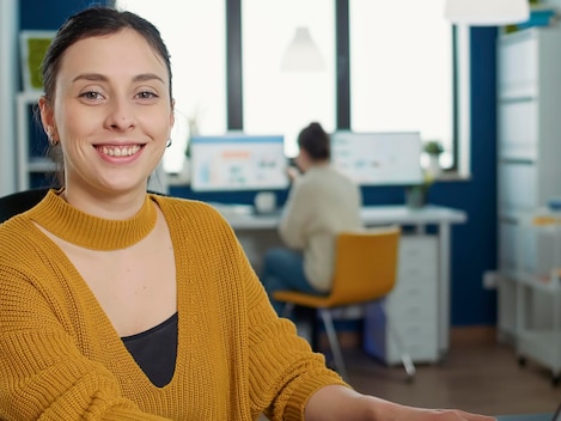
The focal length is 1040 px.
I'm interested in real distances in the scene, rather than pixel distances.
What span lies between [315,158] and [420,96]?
1572mm

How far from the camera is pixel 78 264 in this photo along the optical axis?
1345mm

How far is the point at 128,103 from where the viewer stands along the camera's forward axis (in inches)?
52.1

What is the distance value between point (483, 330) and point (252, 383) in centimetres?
473

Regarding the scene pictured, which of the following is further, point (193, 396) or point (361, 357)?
point (361, 357)

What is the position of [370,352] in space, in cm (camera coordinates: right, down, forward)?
(48, 75, 552)

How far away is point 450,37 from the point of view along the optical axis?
6032mm

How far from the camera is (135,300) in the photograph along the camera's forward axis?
1368mm

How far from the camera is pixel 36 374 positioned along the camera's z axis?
1197 mm

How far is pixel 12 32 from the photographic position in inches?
197

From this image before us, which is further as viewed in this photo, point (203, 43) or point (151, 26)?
point (203, 43)

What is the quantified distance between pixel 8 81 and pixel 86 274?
3656 millimetres

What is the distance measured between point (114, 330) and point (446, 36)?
16.3ft

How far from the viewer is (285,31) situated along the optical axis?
5.82m

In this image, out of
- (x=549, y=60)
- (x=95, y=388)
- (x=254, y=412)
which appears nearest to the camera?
(x=95, y=388)

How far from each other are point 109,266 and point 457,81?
16.1 ft

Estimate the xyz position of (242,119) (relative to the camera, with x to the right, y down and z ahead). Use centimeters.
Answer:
(-21, -51, 580)

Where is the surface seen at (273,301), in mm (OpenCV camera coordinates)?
(-34, 432, 4914)

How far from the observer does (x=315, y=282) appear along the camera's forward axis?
4.59 meters

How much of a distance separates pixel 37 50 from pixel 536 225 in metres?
2.57

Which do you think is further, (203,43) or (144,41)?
(203,43)

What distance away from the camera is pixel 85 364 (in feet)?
4.01

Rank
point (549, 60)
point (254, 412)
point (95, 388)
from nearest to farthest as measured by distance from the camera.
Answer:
point (95, 388) < point (254, 412) < point (549, 60)
